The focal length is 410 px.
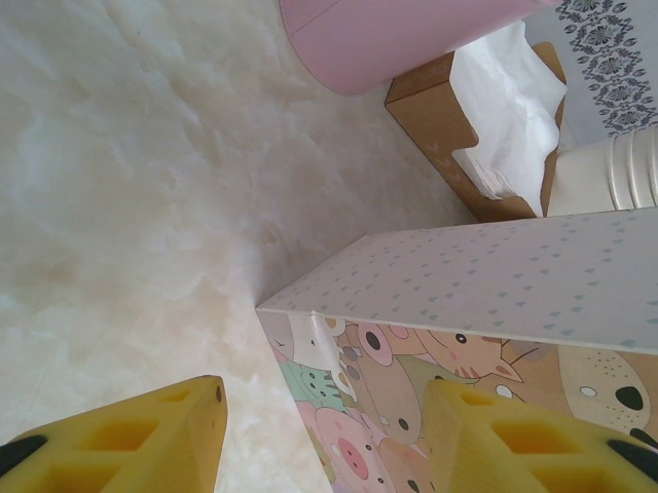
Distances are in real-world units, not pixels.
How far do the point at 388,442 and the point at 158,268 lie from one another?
14.3 centimetres

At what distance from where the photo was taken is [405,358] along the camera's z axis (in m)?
0.163

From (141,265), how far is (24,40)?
0.107 metres

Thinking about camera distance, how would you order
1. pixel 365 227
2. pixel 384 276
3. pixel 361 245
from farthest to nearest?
pixel 365 227
pixel 361 245
pixel 384 276

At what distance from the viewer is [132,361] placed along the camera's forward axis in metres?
0.191

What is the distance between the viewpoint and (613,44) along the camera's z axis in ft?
1.834

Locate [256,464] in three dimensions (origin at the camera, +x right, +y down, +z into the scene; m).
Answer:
(-0.038, 0.125, 0.234)

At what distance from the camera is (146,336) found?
196 millimetres

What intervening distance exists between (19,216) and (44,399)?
0.077 meters

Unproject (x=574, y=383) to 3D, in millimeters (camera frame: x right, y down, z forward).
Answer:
(72, 38, 115)

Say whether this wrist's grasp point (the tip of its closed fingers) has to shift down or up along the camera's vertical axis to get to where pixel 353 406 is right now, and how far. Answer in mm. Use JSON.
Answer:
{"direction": "down", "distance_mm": 47}

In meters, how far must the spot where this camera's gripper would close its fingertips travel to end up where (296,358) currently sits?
0.139

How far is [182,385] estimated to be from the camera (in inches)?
3.35

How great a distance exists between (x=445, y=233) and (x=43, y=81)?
0.211 metres

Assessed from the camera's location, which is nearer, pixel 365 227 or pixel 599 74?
pixel 365 227

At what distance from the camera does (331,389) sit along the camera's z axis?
217 mm

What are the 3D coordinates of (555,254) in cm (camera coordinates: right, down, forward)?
(9.3, 0.2, 16.1)

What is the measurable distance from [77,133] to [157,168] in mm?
38

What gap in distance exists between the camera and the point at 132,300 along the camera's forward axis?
0.193m

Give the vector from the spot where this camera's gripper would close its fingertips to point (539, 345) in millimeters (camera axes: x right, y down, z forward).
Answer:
(63, -6, 24)

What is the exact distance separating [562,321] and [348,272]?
0.414ft

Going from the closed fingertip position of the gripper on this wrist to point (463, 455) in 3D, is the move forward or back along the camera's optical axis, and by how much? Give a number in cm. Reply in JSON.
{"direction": "back", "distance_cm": 2.4}

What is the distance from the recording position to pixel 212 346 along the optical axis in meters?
0.219

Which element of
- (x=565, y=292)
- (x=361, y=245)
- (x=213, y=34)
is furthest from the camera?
(x=361, y=245)

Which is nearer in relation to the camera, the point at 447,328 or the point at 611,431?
the point at 611,431

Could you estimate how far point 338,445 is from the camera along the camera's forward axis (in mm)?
240

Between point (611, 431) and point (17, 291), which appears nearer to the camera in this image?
point (611, 431)
